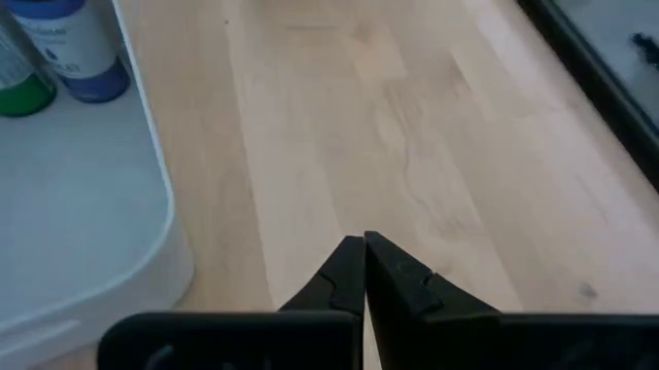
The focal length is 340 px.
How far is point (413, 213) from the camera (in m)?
0.21
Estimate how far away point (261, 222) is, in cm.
19.2
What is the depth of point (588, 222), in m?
0.23
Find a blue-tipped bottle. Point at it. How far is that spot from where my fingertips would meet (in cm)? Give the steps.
Where the fingertips would meet: at (363, 243), depth ≈ 10.9 cm
Blue-tipped bottle: at (60, 24), depth ≈ 15.9 cm
Ahead = object depth − fingertip depth = 15.9 − 10.9 = 5.0 cm
Right of the fingertips ≈ -14.1 cm
Down from the fingertips ≈ -9.7 cm
Distance = √(ahead² + right² + down²) = √(5.0² + (-14.1)² + (-9.7)²) = 17.8 cm
